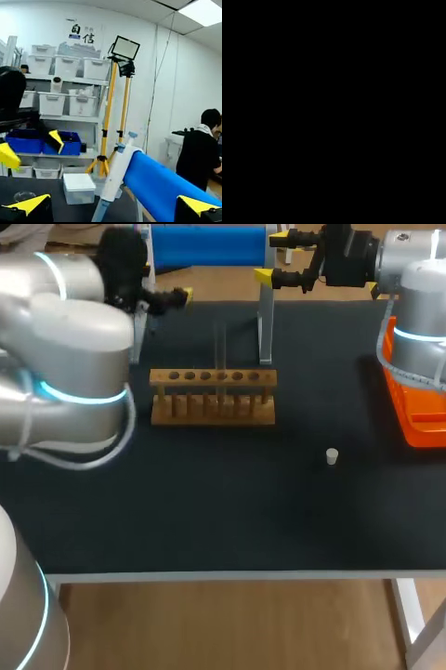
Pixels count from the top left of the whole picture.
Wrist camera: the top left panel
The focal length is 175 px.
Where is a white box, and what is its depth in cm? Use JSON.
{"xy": [79, 186], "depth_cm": 57.9}
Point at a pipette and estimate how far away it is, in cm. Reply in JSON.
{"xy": [110, 185], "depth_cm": 32.9}
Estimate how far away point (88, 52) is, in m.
2.20
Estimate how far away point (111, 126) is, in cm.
246.9
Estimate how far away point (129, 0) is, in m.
1.85
